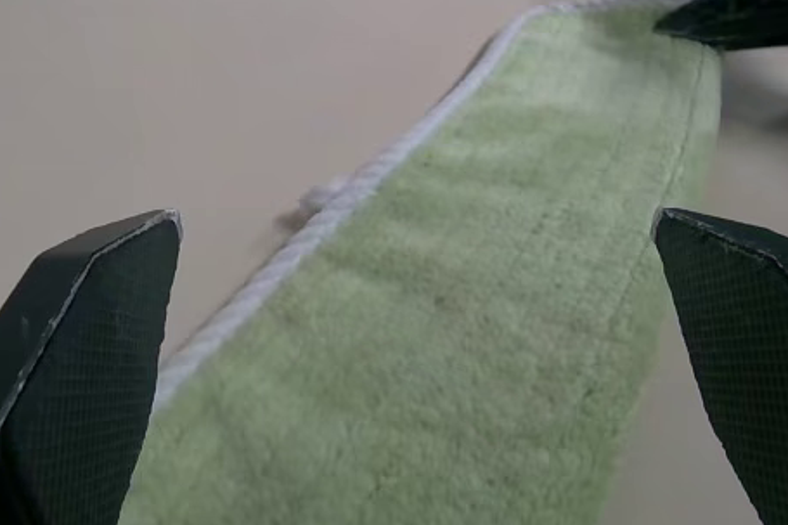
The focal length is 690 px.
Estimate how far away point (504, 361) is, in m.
0.204
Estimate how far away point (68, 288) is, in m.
0.069
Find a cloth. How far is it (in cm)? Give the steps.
Position in the image: (492, 278)
Opposite edges: (276, 256), (649, 365)
Size in the image = sqrt((649 - 276)^2 + (365 - 256)^2) = 389 px
Physical size: about 12.4 cm
Distance from the camera = focal length * physical size / size in the image = 690 * 12.4 / 389 = 22.0 cm
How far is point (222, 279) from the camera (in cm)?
23.1
